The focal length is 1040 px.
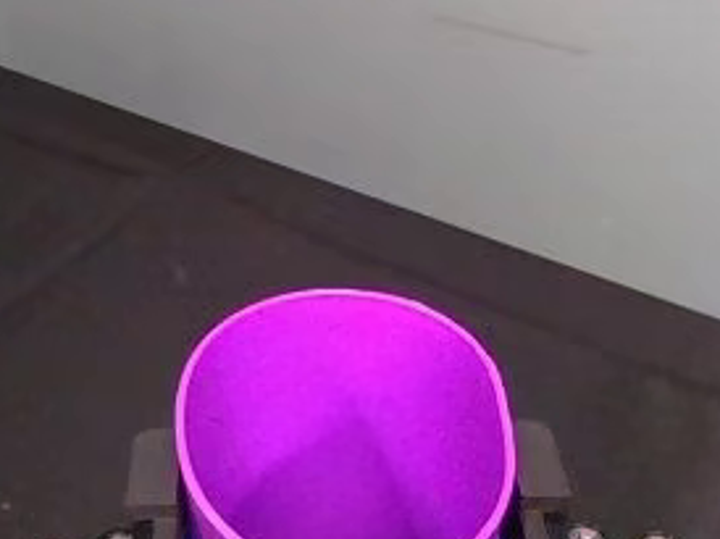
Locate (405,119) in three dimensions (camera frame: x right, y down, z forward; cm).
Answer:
(3.5, -11.4, 78.6)

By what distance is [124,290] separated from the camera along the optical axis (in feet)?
1.32

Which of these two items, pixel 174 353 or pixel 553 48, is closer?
pixel 174 353

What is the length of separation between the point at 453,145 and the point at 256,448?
1.973ft

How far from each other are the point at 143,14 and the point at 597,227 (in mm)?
411

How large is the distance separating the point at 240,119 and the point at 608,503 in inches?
23.23

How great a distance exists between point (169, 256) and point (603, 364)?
0.17 m

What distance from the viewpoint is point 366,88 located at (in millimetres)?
788

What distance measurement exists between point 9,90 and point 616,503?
14.12 inches

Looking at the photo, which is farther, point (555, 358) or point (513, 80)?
point (513, 80)

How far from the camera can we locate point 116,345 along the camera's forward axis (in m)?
0.38

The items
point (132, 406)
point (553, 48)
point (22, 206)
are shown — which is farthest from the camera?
point (553, 48)

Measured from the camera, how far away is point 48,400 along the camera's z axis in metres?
0.35

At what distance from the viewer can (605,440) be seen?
36.1 cm

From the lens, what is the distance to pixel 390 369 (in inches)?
7.68

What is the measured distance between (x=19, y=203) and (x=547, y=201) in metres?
0.43

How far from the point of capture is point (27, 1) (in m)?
0.91

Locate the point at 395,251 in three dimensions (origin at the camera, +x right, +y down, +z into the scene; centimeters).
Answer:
(1.4, -0.8, 43.4)

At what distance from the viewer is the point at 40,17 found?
914 millimetres

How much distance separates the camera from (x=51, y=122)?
49.9 cm

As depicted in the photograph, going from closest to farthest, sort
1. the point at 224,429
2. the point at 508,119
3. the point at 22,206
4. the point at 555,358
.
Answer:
the point at 224,429 < the point at 555,358 < the point at 22,206 < the point at 508,119

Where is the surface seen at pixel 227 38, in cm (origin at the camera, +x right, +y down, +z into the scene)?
(-10.8, -18.8, 82.5)
